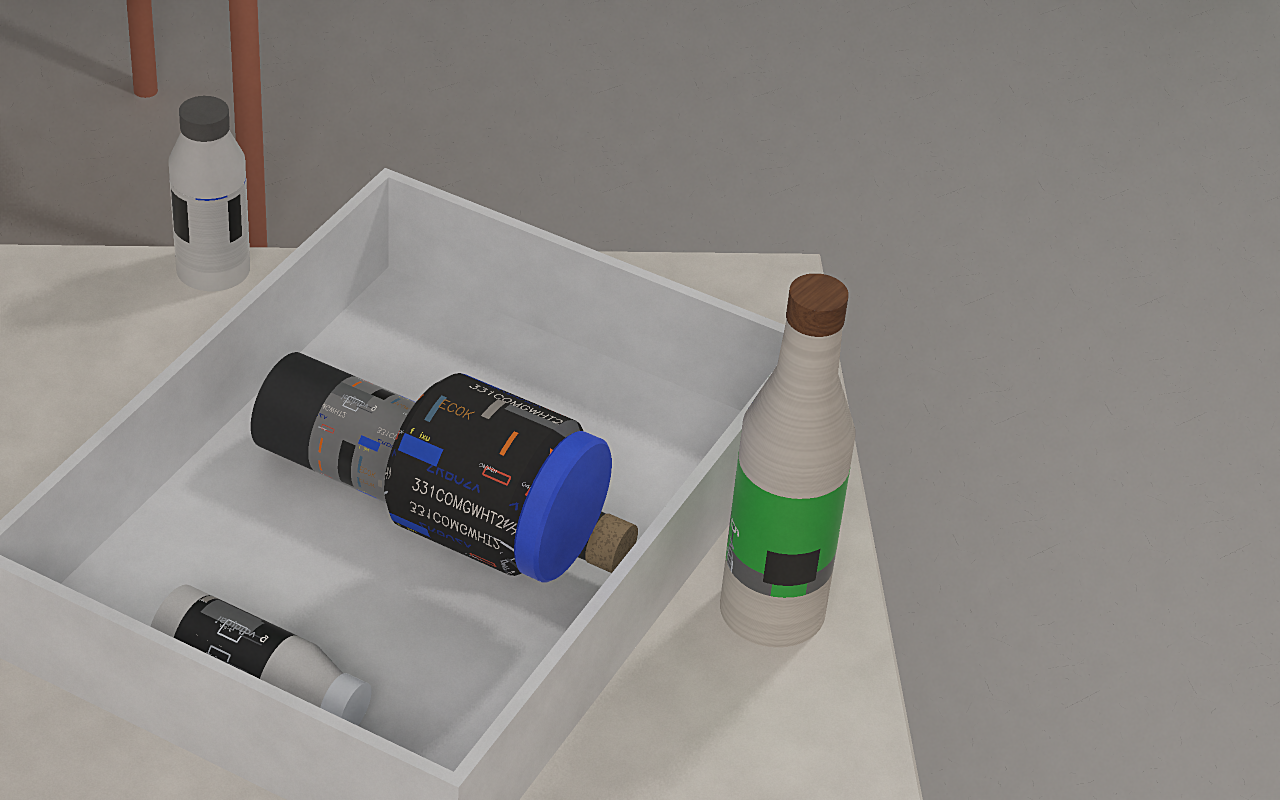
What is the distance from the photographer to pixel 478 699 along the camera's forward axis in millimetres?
1358

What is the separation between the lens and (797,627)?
1397 mm

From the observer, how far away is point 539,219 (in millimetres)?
2839

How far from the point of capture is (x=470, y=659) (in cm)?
137.9

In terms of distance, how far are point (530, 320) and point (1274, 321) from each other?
142.5cm

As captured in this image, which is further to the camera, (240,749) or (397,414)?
(397,414)

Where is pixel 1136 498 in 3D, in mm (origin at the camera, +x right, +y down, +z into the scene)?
(503, 100, 2561)

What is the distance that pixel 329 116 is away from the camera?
2.959 meters

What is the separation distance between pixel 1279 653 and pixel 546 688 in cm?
130.9

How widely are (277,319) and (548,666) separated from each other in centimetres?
34.3

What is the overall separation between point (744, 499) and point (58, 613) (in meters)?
0.363

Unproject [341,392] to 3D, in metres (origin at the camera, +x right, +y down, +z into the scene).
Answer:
(-0.171, -0.004, 1.444)

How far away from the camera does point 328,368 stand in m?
1.463

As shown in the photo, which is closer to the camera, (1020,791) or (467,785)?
(467,785)

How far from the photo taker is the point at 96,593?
139.7 cm

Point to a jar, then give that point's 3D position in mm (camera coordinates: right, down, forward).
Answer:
(497,478), at (-74, 41, 1308)

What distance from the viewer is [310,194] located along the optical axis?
2.845 metres

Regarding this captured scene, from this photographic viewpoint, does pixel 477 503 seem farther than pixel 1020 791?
No
